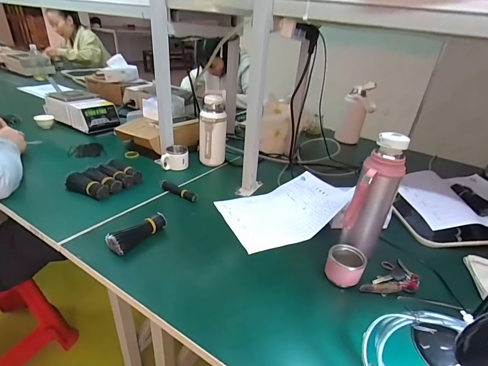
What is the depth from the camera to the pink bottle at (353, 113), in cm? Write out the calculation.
Edges: (369, 81), (351, 145)
Physical span across the view ≈ 26.8 cm
Span in pixels = √((369 − 351)² + (145 − 81)²) = 66 px
Focal length ≈ 300 px
Depth = focal length × physical span ÷ span in pixels = 300 × 26.8 ÷ 66 = 121.8 cm
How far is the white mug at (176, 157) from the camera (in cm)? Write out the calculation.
Edges: (160, 158), (188, 158)
Physical span across the view ≈ 8.8 cm
Span in pixels = 188 − 160 = 28 px
Depth = focal length × physical span ÷ span in pixels = 300 × 8.8 ÷ 28 = 94.3 cm
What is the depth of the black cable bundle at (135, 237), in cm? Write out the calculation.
Edges: (107, 246), (166, 221)
Physical span across the view ≈ 13.0 cm
Span in pixels = √((166 − 107)² + (246 − 221)²) = 64 px
Depth = focal length × physical span ÷ span in pixels = 300 × 13.0 ÷ 64 = 60.9 cm
